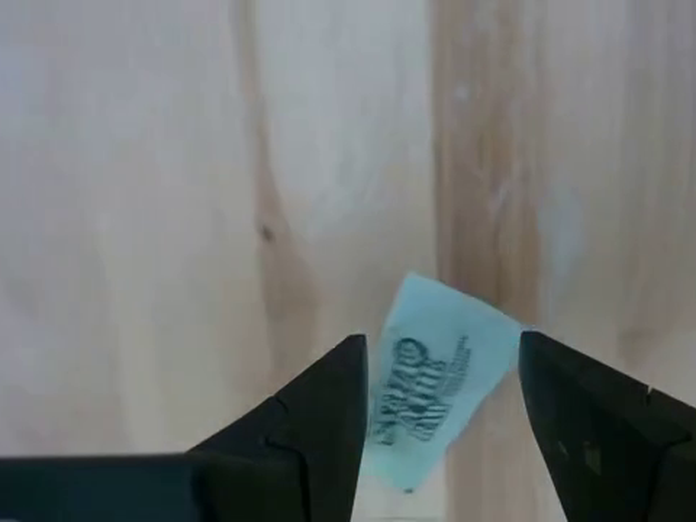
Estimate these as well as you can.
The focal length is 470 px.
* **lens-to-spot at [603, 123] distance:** 10 cm
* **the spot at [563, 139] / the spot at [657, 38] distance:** 3 cm
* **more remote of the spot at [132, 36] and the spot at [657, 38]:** the spot at [132, 36]
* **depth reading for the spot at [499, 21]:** 11 cm
